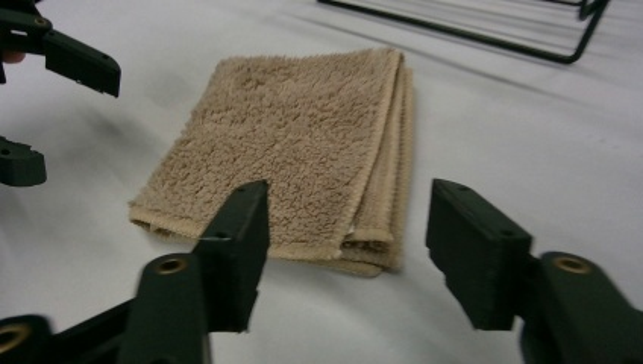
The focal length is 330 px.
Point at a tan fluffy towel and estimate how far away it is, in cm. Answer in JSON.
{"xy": [297, 125], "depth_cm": 17.5}
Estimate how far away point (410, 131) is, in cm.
16.7
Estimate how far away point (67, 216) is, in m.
0.198
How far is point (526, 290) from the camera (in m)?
0.068
